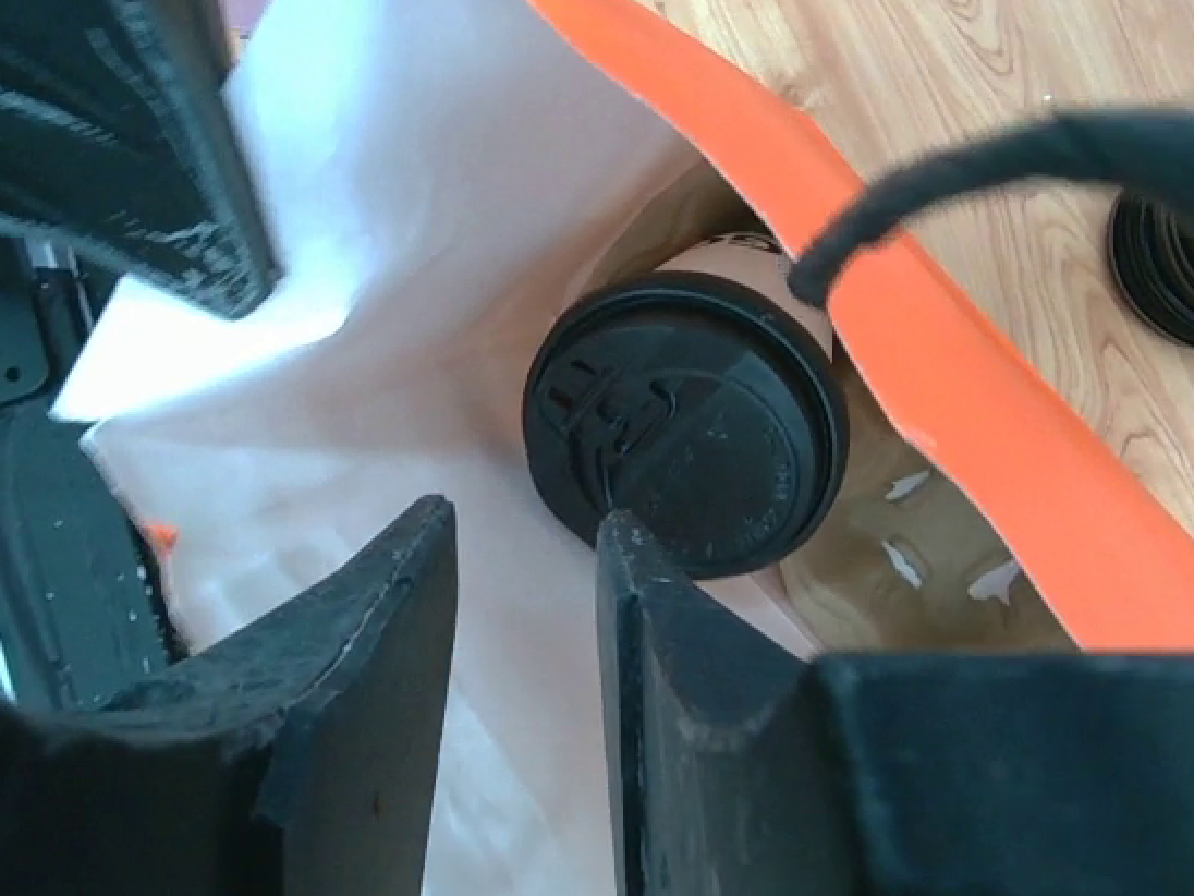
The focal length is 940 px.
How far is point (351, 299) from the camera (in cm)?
16.9
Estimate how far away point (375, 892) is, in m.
0.088
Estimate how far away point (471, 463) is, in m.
0.244
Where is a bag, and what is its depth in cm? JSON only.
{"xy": [484, 116], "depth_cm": 15.9}
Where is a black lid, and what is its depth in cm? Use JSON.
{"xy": [683, 417], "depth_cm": 22.6}
